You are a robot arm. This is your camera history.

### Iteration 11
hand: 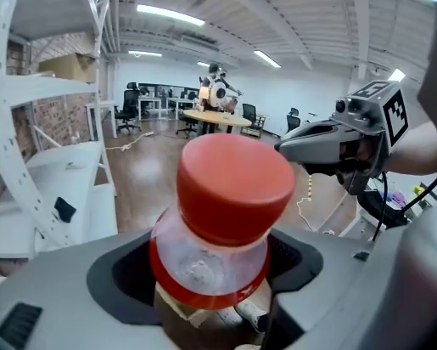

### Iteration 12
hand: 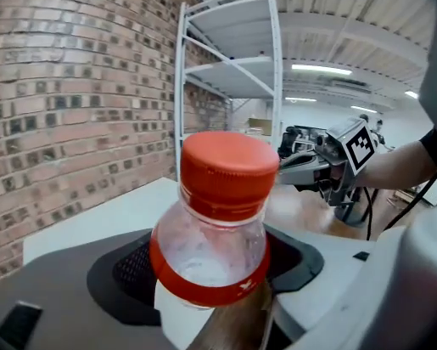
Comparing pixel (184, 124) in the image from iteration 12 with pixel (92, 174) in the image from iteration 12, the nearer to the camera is pixel (92, 174) in the image from iteration 12.
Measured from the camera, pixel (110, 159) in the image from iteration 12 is 0.48 meters away.
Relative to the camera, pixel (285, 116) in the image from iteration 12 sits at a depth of 5.10 meters.
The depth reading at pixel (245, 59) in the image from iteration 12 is 0.49 meters.
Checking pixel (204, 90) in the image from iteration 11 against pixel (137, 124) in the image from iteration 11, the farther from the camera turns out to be pixel (137, 124) in the image from iteration 11.
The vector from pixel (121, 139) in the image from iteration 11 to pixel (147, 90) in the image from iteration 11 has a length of 3.16 meters.
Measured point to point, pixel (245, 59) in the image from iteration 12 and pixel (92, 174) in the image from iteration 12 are 0.91 meters apart.
